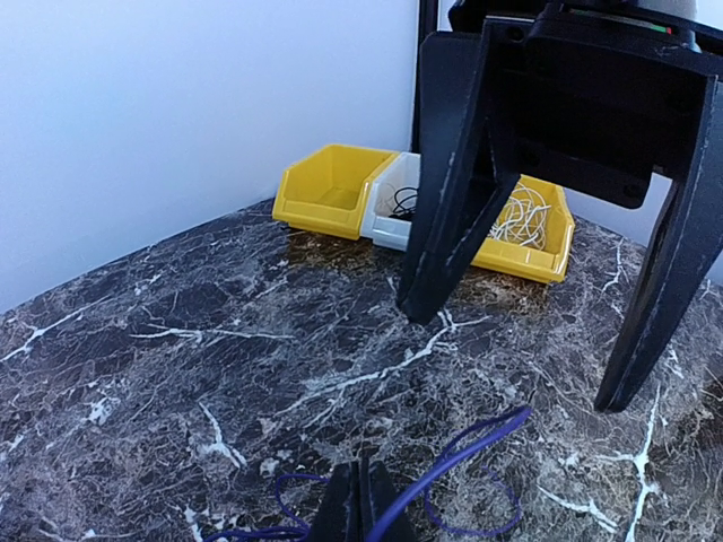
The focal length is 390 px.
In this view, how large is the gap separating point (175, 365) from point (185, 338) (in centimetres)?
3.5

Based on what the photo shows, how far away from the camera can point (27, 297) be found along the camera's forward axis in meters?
0.404

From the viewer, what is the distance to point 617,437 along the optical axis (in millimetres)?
248

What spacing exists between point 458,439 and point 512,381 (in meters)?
0.080

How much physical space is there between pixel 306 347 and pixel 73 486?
23.5 cm

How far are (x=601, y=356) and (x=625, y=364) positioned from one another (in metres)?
0.330

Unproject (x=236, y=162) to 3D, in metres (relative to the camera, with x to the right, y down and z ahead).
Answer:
(-0.181, -0.173, 0.572)

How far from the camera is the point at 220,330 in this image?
14.08 inches

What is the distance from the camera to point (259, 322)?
36.9 centimetres

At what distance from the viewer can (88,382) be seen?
11.46 inches

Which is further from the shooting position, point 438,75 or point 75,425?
point 75,425

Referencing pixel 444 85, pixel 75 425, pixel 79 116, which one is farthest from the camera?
pixel 79 116

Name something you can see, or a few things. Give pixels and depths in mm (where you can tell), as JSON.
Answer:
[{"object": "white bin", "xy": [384, 232], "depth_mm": 449}, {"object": "coiled white cable", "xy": [522, 212]}, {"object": "purple cord", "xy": [475, 438]}]

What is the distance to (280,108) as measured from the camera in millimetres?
587

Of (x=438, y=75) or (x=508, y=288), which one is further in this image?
(x=508, y=288)

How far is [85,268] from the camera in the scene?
1.499ft

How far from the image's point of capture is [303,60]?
1.872ft

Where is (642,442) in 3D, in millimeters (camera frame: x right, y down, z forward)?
(243, 142, 240)
